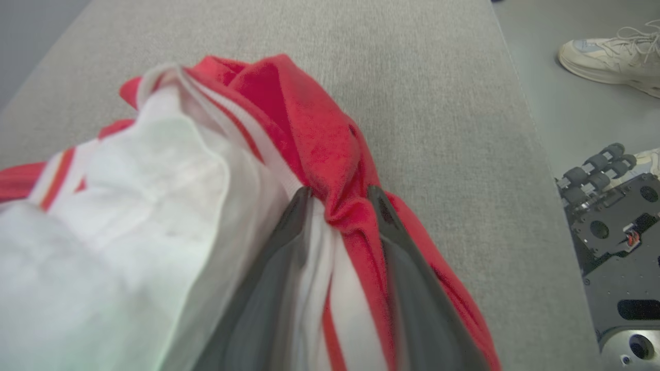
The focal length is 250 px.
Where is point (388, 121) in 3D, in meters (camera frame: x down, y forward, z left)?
(-0.040, 0.179, -0.042)

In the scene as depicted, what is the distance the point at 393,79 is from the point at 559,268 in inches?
6.52

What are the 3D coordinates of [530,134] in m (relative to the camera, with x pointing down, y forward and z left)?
(-0.031, 0.177, -0.145)

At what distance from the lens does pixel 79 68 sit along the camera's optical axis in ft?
0.740

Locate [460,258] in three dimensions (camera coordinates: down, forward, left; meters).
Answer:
(0.045, 0.139, -0.073)

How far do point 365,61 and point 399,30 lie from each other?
54 mm

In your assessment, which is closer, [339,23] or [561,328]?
[561,328]

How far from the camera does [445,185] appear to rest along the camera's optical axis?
15.9 centimetres

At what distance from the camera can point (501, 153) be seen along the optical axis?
0.172 meters

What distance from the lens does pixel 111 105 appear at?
0.629 feet

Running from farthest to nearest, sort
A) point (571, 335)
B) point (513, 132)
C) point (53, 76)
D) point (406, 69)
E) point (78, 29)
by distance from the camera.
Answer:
point (78, 29), point (53, 76), point (406, 69), point (513, 132), point (571, 335)

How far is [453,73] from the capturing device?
0.664 ft

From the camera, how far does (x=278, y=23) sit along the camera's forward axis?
23.2cm

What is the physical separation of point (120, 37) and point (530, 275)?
1.294ft

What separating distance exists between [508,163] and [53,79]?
0.397 metres

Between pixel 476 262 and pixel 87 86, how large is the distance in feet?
1.068

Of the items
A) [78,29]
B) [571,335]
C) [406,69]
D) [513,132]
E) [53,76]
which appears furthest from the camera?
[78,29]

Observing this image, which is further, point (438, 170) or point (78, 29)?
point (78, 29)

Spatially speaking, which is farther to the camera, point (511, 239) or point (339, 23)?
point (339, 23)

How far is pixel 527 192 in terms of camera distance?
16.0cm

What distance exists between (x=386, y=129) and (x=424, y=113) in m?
0.034

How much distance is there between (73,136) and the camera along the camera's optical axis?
18.0cm

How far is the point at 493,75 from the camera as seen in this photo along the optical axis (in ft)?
0.658
